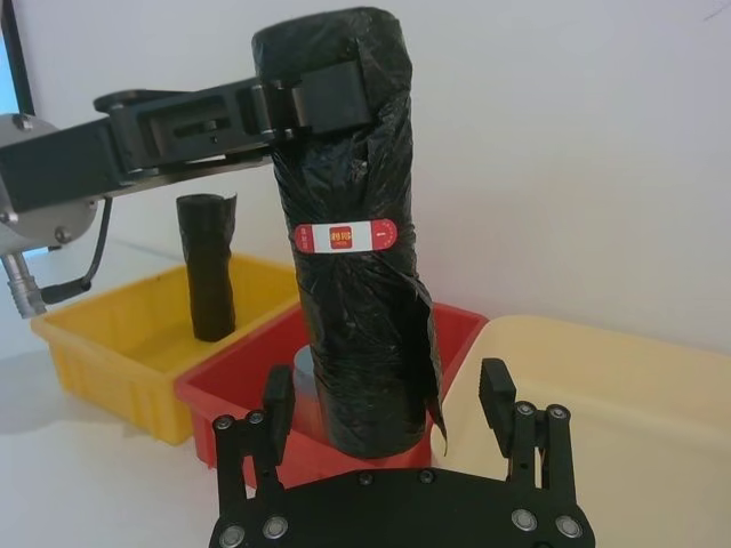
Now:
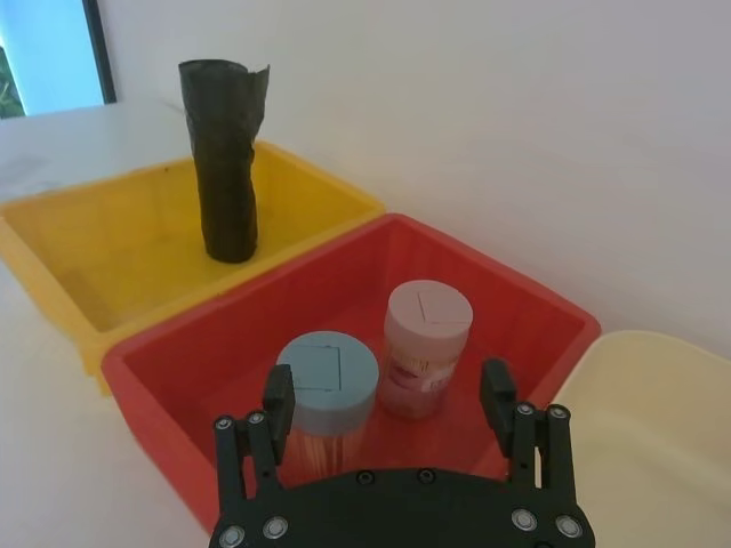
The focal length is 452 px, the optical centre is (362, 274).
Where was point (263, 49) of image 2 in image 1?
[210, 186]
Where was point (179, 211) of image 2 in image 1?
[169, 310]
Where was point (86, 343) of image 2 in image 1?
[152, 384]
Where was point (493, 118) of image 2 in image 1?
hidden
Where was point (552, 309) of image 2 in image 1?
[453, 314]
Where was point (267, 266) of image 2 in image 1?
[261, 322]
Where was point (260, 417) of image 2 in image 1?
on the gripper
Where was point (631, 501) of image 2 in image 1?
hidden
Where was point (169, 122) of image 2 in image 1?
[125, 254]
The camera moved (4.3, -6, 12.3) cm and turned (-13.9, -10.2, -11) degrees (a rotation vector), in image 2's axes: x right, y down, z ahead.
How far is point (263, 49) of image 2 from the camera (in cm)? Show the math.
In image 1: (210, 186)
Lens distortion: small
With the camera's turn undone = (210, 186) rotated by (13.9, 10.2, 11) degrees = (317, 49)
Shift in x = 317 - 263 = 54 px
Pixels from centre = 317 - 362 = -45 px
Depth = (focal length * move right - pixels from centre * move ahead) / shift = (452 * 4.3 - (-45) * 12.3) / 54 = (1943.6 - (-553.5)) / 54 = 2497.1 / 54 = 46.2 cm
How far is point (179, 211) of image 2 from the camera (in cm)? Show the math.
In image 1: (169, 310)
Lens distortion: small
With the camera's turn undone = (169, 310) rotated by (13.9, 10.2, 11) degrees = (263, 172)
Shift in x = 263 - 179 = 84 px
Pixels from centre = 263 - 362 = -99 px
Depth = (focal length * move right - pixels from centre * move ahead) / shift = (452 * 4.3 - (-99) * 12.3) / 84 = (1943.6 - (-1217.7)) / 84 = 3161.3 / 84 = 37.6 cm
